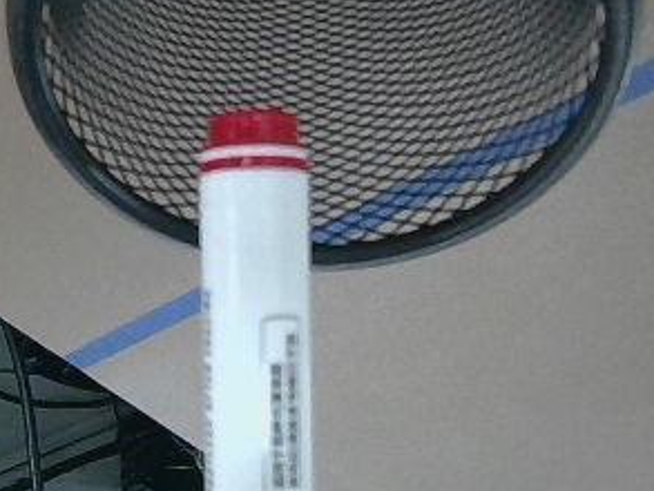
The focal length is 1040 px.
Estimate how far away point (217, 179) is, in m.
0.125
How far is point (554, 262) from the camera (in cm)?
34.0
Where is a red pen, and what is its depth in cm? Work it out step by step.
Location: (255, 472)
Endpoints: (205, 470), (310, 469)
Size in pixels = sqrt((310 - 205)**2 + (470 - 469)**2) = 105 px
Actual size ~ 1.3 cm
Depth = focal length * actual size / size in pixels = 1040 * 1.3 / 105 = 12.9 cm
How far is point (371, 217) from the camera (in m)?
0.187
